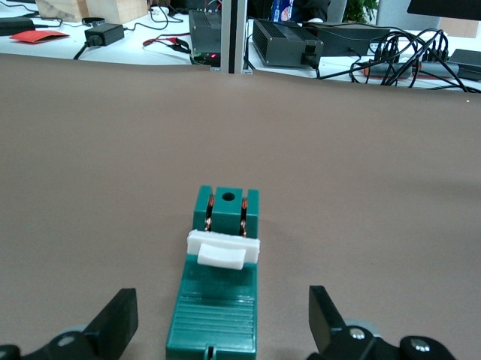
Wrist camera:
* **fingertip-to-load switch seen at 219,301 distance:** 1.7 cm.
